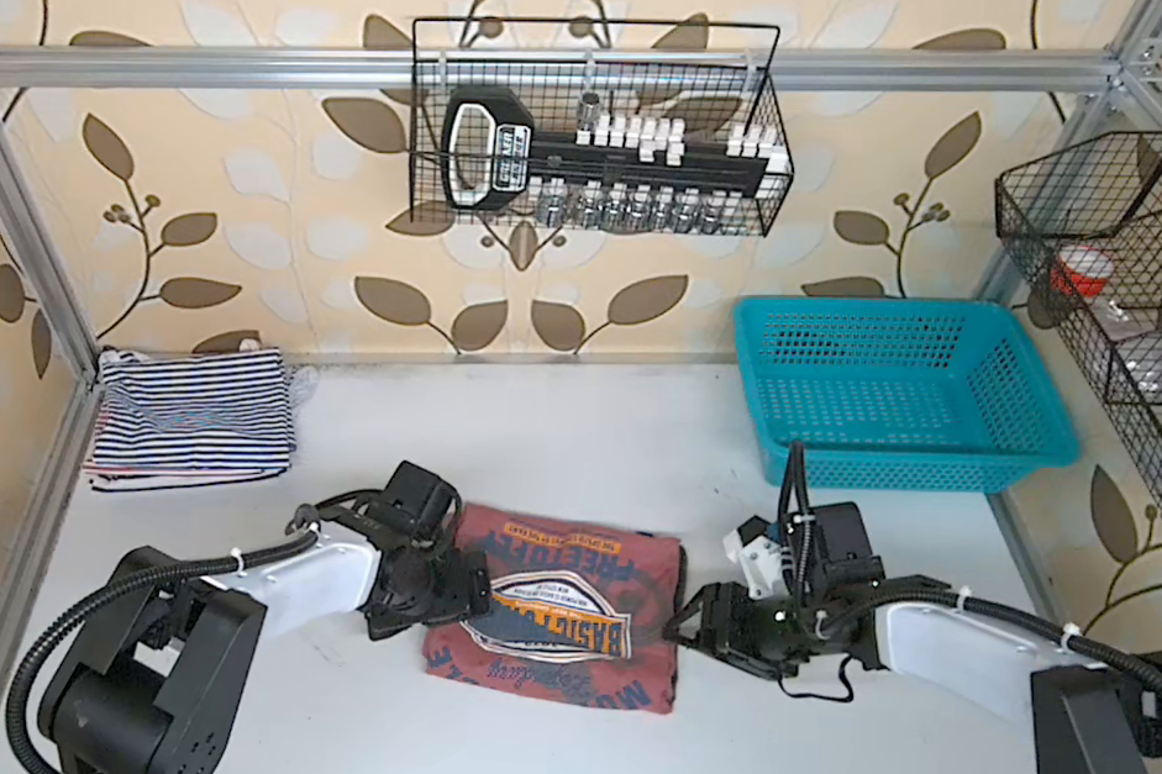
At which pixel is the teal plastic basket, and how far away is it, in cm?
(904, 396), 119.3 cm
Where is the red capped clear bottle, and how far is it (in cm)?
(1134, 347), 71.6 cm
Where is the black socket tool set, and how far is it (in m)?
(600, 172), 0.863 m
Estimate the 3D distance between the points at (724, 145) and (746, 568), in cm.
39.8
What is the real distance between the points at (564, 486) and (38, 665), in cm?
70.7
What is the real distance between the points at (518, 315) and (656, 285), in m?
0.18
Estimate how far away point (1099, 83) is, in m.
0.94
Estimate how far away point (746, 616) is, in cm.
84.0
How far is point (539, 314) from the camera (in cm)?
121.7
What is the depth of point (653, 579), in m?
0.98
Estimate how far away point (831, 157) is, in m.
1.04
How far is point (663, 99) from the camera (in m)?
0.95
